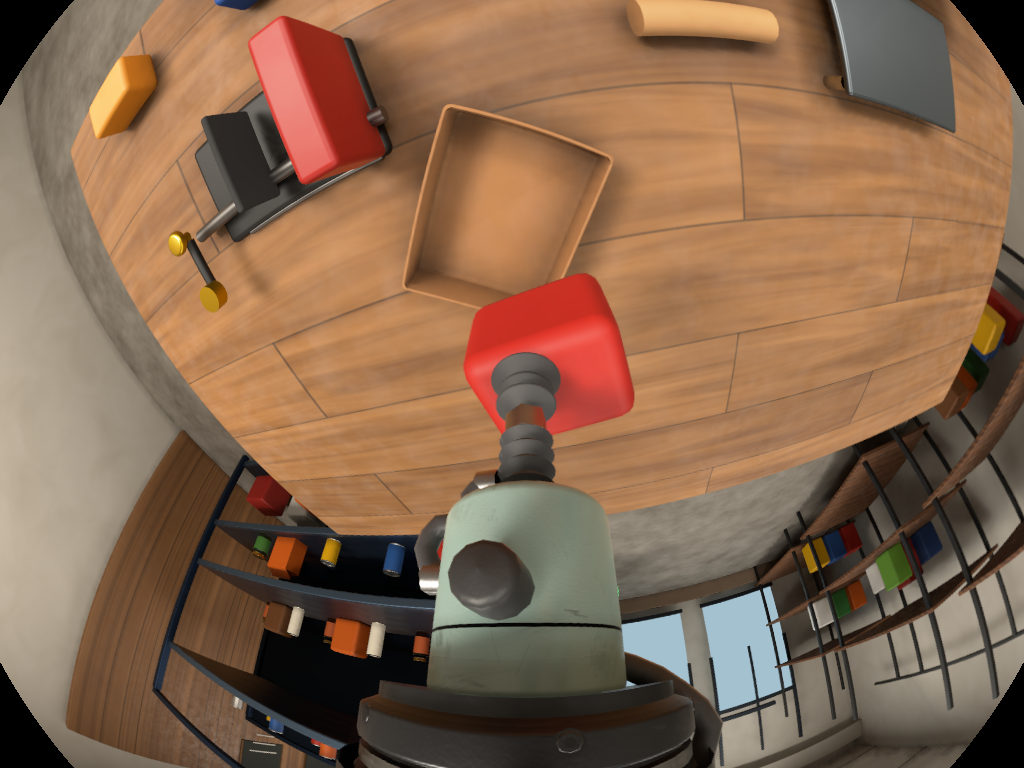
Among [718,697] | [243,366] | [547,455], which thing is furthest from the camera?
[718,697]

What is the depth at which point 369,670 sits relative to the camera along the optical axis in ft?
4.59

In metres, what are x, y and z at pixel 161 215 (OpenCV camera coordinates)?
(-0.450, -0.216, 0.250)

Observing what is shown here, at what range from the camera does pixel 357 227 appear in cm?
29.5

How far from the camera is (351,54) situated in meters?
0.18

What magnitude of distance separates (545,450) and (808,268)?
422 mm

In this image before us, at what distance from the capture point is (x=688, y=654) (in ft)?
10.12

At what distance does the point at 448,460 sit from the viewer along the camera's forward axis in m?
0.52

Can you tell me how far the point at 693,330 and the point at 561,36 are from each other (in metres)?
0.33

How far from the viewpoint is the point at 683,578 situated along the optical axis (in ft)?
11.14

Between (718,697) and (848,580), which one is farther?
(718,697)

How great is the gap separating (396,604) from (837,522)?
380.0cm

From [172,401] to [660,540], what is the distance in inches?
156.60

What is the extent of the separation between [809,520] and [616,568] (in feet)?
7.50

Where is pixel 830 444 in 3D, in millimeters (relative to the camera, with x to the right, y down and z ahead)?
(654, 124, 504)

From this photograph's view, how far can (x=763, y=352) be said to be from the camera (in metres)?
0.37

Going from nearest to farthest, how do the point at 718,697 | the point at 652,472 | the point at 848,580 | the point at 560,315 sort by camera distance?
1. the point at 560,315
2. the point at 652,472
3. the point at 848,580
4. the point at 718,697

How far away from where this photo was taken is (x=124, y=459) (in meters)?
1.34

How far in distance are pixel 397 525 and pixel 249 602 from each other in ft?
9.31

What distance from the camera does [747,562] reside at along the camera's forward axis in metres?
3.29

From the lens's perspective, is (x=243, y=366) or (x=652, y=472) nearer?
(x=243, y=366)

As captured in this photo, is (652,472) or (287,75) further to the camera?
(652,472)

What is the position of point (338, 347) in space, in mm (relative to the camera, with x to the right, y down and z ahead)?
(-210, -44, 388)
